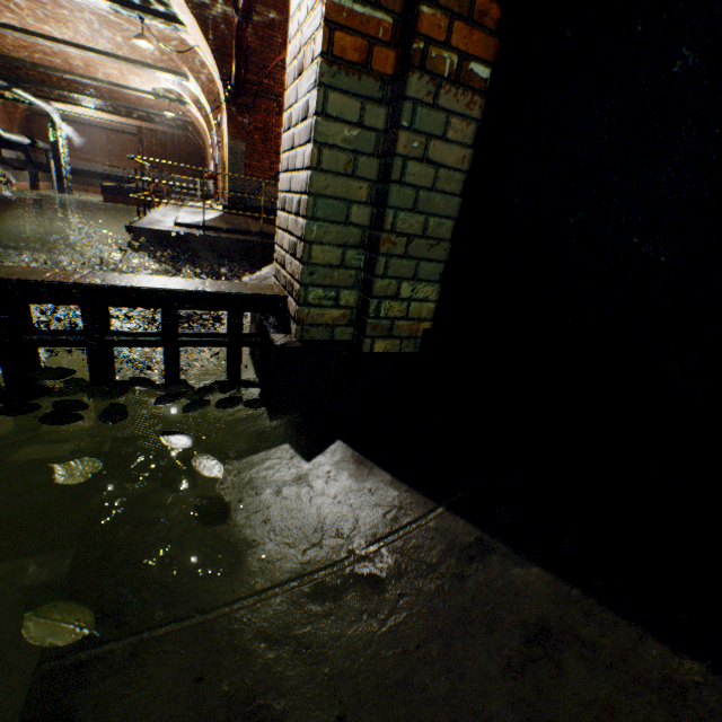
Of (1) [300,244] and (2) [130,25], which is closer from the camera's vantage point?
(1) [300,244]

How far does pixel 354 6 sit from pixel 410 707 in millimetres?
2083

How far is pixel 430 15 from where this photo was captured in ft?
4.10

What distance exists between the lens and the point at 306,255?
1579 millimetres

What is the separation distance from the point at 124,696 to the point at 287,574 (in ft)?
1.37

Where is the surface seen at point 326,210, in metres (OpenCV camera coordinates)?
(-0.15, -0.64, 1.53)

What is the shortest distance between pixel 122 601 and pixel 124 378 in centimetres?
165

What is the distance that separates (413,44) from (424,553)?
170 cm

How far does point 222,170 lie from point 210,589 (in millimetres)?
14555

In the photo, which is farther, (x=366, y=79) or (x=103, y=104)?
(x=103, y=104)

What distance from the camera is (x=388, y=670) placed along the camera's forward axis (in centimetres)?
84

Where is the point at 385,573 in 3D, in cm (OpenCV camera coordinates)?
(7, 61, 103)

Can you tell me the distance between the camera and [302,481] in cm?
140

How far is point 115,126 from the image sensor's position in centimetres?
3069

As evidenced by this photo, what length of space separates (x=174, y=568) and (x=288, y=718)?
0.52 metres

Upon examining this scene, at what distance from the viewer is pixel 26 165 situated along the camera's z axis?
29969 mm

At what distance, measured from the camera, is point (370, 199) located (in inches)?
62.4

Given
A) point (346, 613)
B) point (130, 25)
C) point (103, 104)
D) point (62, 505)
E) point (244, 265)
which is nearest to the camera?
point (346, 613)

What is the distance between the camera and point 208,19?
7672mm

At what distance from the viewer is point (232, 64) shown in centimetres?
847

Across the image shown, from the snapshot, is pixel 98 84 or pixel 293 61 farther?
pixel 98 84

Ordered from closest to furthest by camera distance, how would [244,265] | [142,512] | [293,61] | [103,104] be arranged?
1. [142,512]
2. [293,61]
3. [244,265]
4. [103,104]

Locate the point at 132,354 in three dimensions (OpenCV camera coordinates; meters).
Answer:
(-1.64, -0.04, 2.60)
